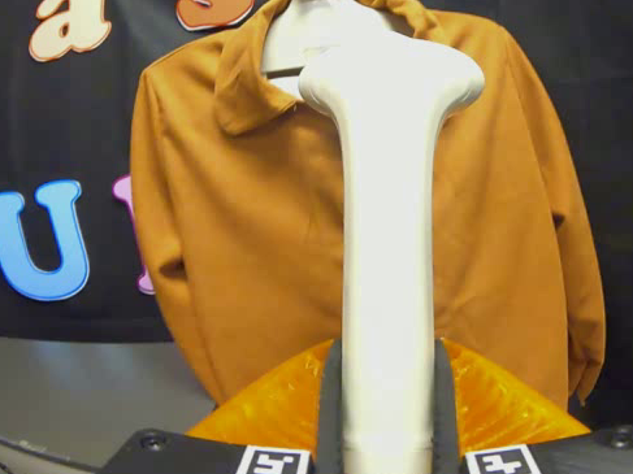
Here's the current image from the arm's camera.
[request] Estimate the distance between the camera and the spot at pixel [624, 300]. I need it in inches.
[reply] About 28.1 inches.
[request] For this image, is the spot at pixel [269, 52] less than 20 inches away from the camera?
[reply] Yes.
[request] Relative to the camera, is the spot at pixel [497, 311] nearer than the spot at pixel [438, 8]?
[reply] Yes.
[request] How far away does the spot at pixel [108, 292] sit from the point where this was shot in inches?
[reply] About 36.4 inches.
[request] Where along the depth axis is the spot at pixel [515, 348], counting from the camera in inches?
[reply] About 15.3 inches.
